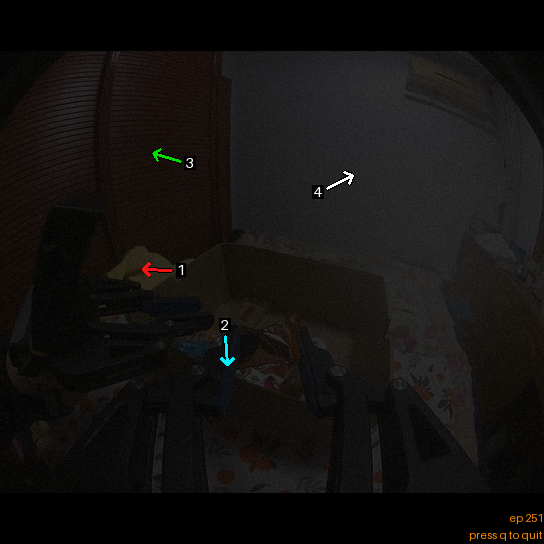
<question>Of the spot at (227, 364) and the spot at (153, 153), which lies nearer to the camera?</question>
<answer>It's the spot at (227, 364).</answer>
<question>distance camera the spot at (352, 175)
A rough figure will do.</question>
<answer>Looks like 166cm.</answer>
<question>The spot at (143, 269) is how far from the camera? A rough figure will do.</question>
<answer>Roughly 64cm from the viewpoint.</answer>
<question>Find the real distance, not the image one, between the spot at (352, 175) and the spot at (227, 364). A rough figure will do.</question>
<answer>I'd say 201cm.</answer>
